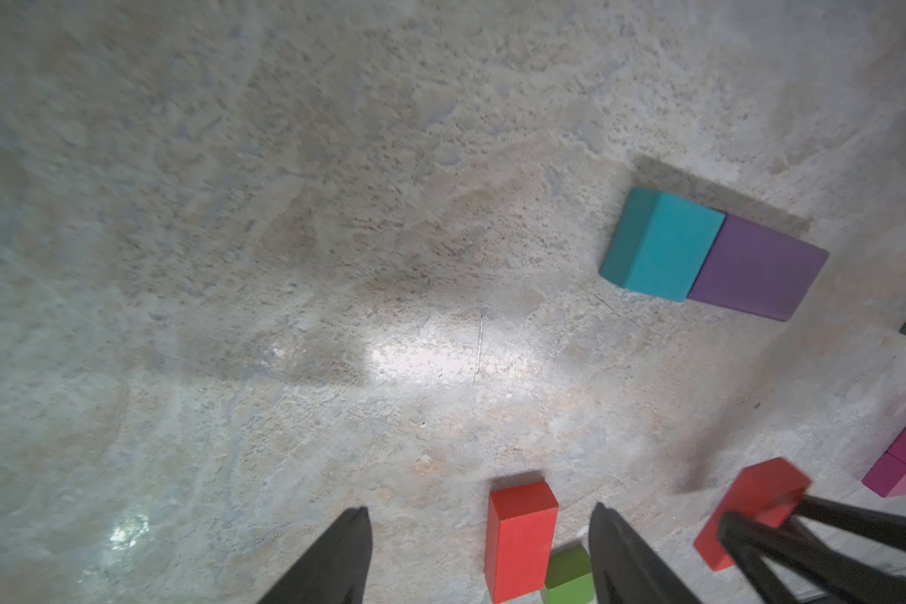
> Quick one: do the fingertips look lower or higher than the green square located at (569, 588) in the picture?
Higher
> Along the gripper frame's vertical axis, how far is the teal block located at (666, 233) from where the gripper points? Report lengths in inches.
Up by 2.5 inches
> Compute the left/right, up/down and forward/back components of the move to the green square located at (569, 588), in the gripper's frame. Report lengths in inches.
Right by 1.9 inches, down by 4.7 inches, forward by 1.8 inches
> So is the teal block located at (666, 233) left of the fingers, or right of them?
Right
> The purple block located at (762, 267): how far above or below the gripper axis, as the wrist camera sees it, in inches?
Up by 1.9 inches
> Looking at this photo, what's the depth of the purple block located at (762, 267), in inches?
~5.0 inches
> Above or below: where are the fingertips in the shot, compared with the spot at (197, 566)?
Above
